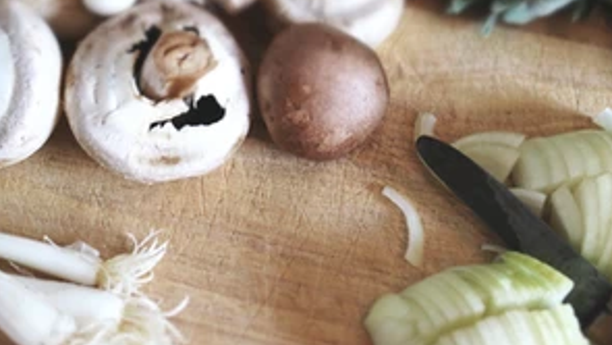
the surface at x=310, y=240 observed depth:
39 cm
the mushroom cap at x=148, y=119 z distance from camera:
38 cm
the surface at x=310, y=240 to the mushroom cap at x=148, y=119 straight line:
6 cm
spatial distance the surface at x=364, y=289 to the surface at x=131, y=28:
10 cm
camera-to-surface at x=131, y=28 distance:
39 cm
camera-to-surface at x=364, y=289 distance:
38 cm
